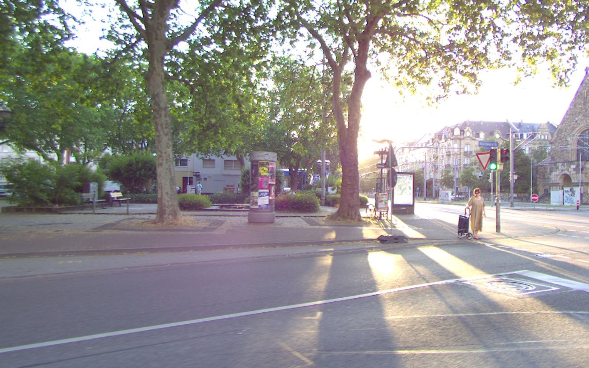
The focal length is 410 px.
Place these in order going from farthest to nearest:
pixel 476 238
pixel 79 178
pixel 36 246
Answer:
pixel 79 178 > pixel 476 238 > pixel 36 246

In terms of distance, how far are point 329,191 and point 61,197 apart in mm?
19621

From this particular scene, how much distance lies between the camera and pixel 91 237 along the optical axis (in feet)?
37.4

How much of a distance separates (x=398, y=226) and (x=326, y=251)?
6.06 m

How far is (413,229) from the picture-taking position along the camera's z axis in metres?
14.3

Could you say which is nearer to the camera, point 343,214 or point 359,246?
point 359,246

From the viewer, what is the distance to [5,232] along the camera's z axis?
460 inches

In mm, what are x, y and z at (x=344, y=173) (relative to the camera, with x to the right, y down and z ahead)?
(2224, -442, 18053)

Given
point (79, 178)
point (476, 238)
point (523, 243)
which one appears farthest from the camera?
point (79, 178)

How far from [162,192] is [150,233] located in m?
2.98

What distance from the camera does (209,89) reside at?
65.9 ft

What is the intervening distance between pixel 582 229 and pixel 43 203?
23.4 meters

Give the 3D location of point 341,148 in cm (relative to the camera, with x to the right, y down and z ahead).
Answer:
(211, -150, 1799)

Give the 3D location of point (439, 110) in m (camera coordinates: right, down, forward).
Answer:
(9.20, -4.48, 25.54)

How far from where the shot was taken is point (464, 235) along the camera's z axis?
13604 mm

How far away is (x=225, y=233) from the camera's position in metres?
12.3

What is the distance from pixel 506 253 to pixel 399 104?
18672 millimetres

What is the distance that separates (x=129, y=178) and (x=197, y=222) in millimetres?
19995

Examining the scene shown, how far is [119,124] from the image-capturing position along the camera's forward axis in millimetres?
57156

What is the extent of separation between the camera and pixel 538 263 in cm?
796

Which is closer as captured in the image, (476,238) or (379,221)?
(476,238)

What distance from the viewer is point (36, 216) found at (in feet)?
54.4

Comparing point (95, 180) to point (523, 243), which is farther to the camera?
point (95, 180)
